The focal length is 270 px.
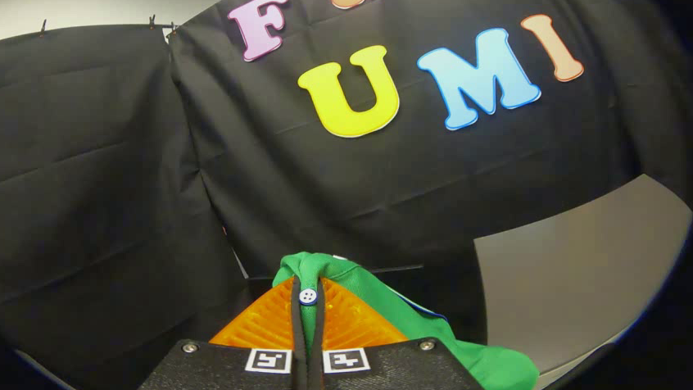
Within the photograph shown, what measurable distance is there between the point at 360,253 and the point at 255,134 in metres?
0.595

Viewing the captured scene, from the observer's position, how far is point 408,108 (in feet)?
2.653

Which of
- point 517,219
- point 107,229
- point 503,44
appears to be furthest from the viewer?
point 517,219

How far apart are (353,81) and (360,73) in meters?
0.042

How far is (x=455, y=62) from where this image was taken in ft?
2.349

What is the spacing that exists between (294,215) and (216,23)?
0.980 meters

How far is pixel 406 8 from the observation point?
2.290ft

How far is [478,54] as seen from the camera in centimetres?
68.0

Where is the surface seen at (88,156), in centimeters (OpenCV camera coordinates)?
(-75.6, -10.0, 50.8)

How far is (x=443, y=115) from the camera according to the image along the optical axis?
0.787 metres

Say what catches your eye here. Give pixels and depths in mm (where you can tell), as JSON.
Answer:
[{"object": "white button", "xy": [309, 296]}, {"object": "black cloth", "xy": [125, 188], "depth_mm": 618}, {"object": "green garment", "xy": [440, 331]}]

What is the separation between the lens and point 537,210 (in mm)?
765

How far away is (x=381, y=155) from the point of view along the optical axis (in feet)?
2.798

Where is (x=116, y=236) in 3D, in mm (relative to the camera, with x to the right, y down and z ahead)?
(-660, 168, 567)

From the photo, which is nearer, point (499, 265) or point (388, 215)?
point (499, 265)

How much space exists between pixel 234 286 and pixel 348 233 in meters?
0.459

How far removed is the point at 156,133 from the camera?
75.3 cm

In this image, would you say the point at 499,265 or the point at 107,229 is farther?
the point at 107,229
